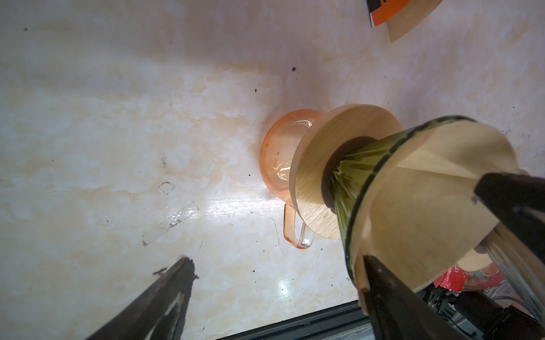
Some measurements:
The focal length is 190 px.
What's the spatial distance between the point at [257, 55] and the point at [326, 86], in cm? approx. 9 centimeters
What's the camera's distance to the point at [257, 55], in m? approx. 0.19 meters
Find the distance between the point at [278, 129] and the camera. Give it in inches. approx. 8 inches
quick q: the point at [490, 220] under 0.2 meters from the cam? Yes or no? yes
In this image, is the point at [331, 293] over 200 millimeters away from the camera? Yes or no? yes
